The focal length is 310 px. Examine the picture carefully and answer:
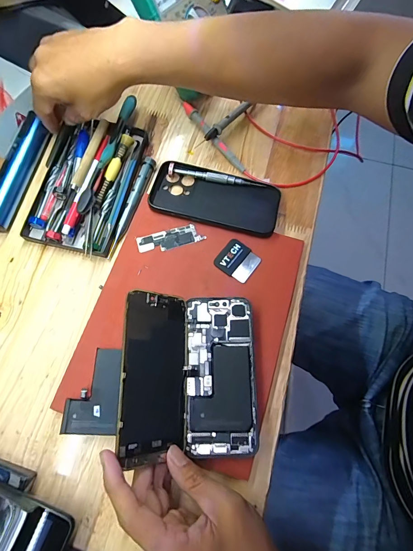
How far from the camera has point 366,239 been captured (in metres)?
1.24

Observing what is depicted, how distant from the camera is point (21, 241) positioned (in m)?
0.35

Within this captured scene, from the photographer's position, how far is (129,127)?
0.39 m

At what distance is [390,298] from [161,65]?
1.455ft

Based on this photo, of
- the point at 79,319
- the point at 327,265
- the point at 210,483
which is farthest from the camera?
the point at 327,265

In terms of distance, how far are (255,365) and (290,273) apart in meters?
0.11

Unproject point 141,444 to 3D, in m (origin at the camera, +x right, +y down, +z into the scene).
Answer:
(-0.052, 0.136, 0.251)

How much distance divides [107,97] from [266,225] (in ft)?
0.70

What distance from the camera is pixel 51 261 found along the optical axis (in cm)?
35.0

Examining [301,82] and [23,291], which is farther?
[23,291]

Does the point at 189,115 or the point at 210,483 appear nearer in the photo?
the point at 210,483

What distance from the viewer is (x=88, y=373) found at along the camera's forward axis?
11.79 inches

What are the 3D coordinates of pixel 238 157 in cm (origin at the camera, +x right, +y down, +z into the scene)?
(4.2, -15.4, 40.5)

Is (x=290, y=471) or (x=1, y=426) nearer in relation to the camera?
(x=1, y=426)

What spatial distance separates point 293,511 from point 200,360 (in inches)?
9.33

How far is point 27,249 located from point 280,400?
31.8cm

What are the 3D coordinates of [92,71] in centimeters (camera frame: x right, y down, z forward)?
(-11.0, -19.6, 30.0)

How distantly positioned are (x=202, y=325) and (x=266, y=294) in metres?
0.08

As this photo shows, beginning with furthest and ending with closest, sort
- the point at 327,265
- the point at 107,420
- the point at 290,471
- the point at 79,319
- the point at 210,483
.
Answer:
the point at 327,265, the point at 290,471, the point at 79,319, the point at 107,420, the point at 210,483

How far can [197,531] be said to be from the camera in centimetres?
21.8

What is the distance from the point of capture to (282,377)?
0.32 metres

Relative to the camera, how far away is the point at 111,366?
30.4cm

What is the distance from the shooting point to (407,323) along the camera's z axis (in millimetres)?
462
